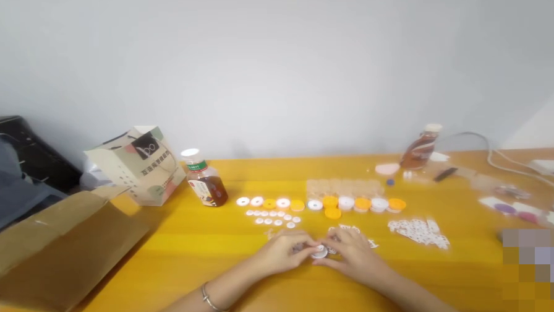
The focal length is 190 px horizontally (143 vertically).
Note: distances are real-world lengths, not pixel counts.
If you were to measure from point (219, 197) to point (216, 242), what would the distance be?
14.3 centimetres

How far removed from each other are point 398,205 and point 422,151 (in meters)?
0.231

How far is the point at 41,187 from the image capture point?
0.852 metres

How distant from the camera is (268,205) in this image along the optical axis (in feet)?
1.543

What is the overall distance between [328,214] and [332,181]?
0.123m

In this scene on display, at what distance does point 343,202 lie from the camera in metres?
0.454

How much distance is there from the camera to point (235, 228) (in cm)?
41.2

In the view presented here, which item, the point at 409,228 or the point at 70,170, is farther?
the point at 70,170

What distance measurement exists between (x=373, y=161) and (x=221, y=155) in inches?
37.93

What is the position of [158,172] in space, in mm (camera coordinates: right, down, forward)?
(-307, 57, 482)

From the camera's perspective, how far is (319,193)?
1.629 feet

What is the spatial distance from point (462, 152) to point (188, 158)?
826 mm

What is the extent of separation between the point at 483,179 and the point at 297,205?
491 millimetres

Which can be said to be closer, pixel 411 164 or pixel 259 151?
pixel 411 164

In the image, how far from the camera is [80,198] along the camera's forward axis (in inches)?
12.23

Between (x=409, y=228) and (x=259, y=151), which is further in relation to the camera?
(x=259, y=151)

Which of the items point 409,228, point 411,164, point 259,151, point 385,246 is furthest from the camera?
point 259,151

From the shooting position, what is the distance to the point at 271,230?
40.2 centimetres

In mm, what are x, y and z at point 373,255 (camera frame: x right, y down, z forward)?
(148, 204, 292)

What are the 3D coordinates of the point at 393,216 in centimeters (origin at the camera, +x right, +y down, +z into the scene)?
(24.8, 17.3, 42.0)

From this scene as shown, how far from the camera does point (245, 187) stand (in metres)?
0.552

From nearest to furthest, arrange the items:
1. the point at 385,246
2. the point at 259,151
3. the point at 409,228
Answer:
the point at 385,246, the point at 409,228, the point at 259,151

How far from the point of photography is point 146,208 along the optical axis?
48.9 cm
